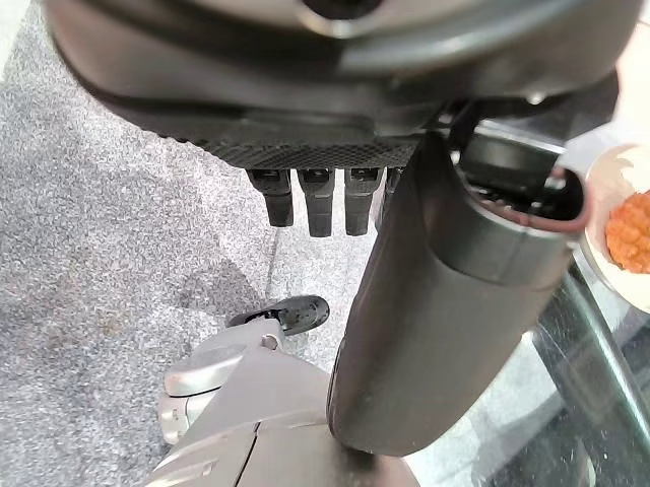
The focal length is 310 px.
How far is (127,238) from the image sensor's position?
1.751 ft

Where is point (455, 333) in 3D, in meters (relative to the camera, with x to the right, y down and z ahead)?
(0.023, 0.015, 0.060)

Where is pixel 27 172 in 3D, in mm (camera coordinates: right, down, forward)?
(-527, -144, 516)

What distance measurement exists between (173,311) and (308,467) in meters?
0.49

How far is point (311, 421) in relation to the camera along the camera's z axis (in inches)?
5.74

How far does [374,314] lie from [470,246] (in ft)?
0.09

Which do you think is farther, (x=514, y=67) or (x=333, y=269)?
(x=333, y=269)

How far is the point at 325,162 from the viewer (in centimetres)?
9.0

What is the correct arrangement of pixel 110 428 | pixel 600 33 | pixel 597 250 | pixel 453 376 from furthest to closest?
pixel 110 428 > pixel 597 250 > pixel 453 376 > pixel 600 33

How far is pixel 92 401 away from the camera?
480 millimetres

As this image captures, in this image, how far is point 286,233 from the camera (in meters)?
0.61

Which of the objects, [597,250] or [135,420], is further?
[135,420]

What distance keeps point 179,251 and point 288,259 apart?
19.6cm

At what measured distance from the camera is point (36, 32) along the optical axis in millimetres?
551

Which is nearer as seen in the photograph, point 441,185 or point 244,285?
point 441,185

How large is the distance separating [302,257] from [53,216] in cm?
42.5

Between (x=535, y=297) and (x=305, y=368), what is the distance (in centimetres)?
18.5

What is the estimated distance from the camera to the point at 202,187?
580 millimetres

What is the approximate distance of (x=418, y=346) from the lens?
0.07 meters

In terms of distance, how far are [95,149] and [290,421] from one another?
2.073ft

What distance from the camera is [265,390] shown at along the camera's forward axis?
0.19 metres

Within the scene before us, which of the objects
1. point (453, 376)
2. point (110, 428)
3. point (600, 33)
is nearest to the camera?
point (600, 33)

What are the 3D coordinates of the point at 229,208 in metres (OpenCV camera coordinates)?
(-0.207, -0.093, 0.586)
